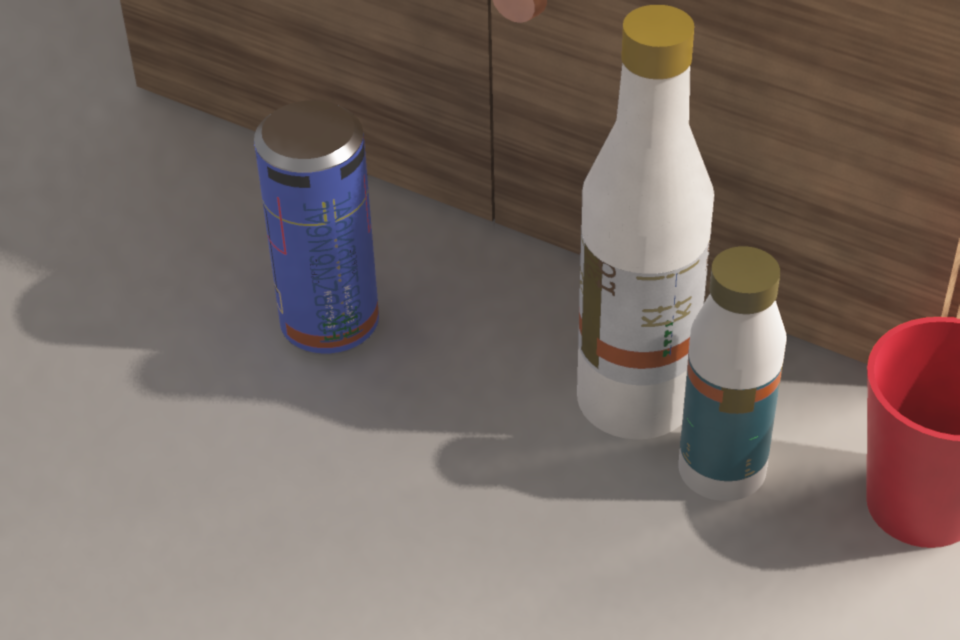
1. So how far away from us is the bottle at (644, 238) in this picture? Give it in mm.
794 mm
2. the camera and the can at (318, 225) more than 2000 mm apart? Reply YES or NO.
NO
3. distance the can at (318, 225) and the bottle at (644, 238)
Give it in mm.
169 mm
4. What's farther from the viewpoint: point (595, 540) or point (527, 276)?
Point (527, 276)
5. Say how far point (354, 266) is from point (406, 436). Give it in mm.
90 mm
